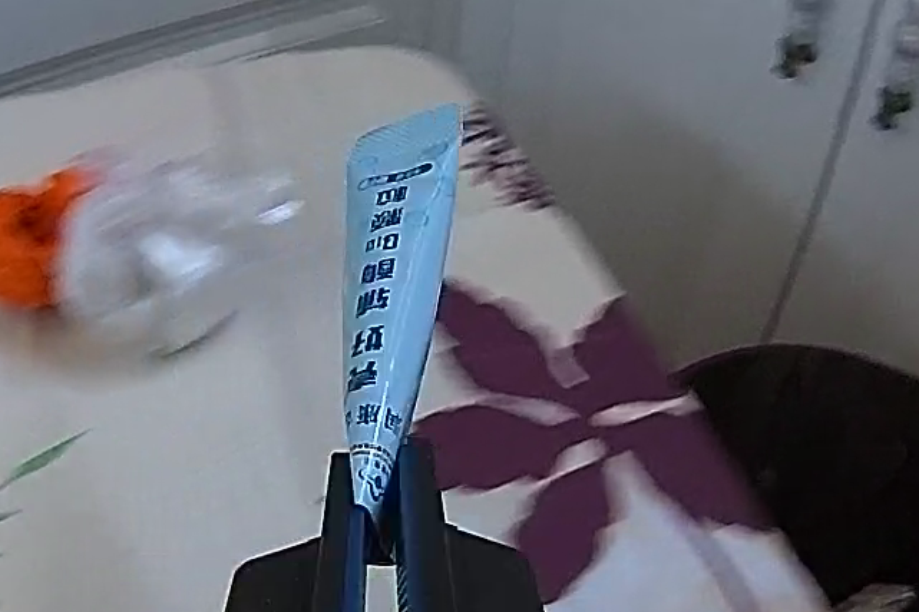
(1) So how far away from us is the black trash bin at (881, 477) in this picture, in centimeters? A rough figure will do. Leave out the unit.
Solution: 49
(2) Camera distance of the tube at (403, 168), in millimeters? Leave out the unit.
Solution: 152
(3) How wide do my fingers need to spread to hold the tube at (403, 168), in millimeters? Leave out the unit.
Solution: 14
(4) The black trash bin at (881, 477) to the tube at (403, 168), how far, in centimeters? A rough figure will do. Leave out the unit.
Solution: 49
